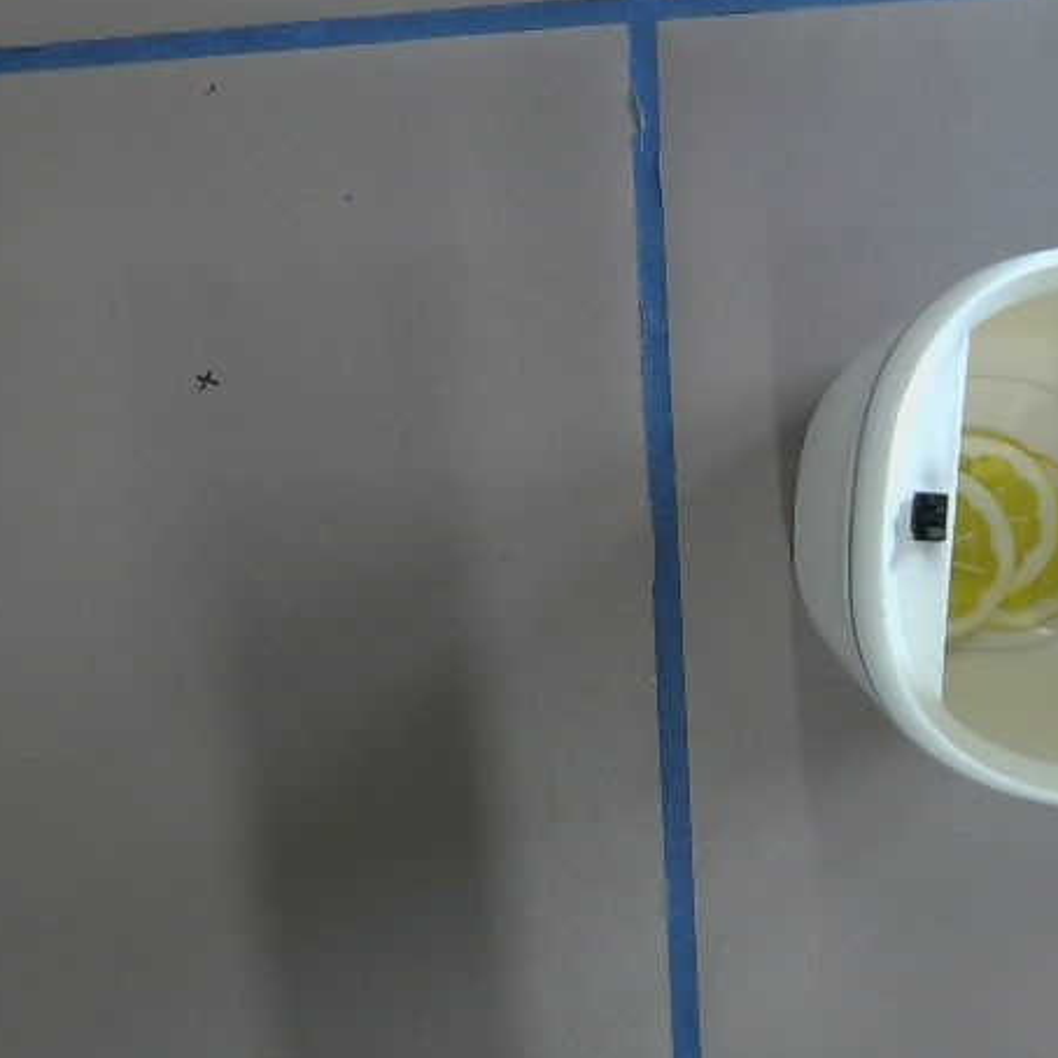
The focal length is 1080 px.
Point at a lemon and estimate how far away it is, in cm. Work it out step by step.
Position in the image: (986, 558)
Endpoints: (978, 625), (989, 490)
Span in the image = sqrt((989 - 978)^2 + (625 - 490)^2) = 135 px
Actual span: about 4.7 cm
Depth = focal length * actual span / span in the image = 1080 * 4.7 / 135 = 37.6 cm
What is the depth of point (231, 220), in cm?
40.1
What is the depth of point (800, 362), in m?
0.389
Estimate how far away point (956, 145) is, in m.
0.383
